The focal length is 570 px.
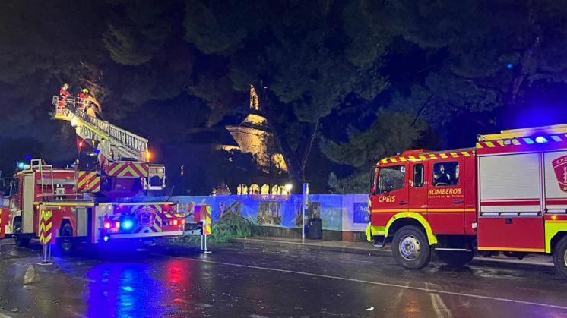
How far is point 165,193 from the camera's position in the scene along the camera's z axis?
37351 millimetres

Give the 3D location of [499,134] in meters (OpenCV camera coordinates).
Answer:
(4.81, -0.54, 12.39)

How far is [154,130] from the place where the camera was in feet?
114

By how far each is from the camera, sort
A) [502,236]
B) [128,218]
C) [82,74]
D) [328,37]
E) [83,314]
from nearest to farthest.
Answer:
1. [83,314]
2. [502,236]
3. [128,218]
4. [328,37]
5. [82,74]

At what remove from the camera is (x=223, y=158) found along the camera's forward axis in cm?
4811

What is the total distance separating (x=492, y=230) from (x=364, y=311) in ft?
15.7

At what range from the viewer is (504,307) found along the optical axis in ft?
27.9

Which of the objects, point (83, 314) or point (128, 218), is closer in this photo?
point (83, 314)

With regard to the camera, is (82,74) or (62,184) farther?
(82,74)

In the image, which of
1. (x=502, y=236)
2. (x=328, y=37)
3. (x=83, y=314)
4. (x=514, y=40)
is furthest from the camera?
(x=328, y=37)

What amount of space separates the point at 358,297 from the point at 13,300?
570 centimetres

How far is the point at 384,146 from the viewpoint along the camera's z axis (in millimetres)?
24342

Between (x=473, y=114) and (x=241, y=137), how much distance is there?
108 ft

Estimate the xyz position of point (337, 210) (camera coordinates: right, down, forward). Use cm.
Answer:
(202, 195, 2138)

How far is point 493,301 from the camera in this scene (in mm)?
8991

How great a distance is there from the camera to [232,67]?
89.4 ft

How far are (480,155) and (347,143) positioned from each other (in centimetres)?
1343

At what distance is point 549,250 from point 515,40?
12359mm

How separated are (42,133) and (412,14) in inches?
1073

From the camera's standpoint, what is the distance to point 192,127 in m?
34.7

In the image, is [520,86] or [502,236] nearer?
[502,236]

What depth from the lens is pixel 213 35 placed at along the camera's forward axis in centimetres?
2509

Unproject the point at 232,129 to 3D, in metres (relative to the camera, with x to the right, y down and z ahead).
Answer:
(-4.88, -2.84, 54.77)
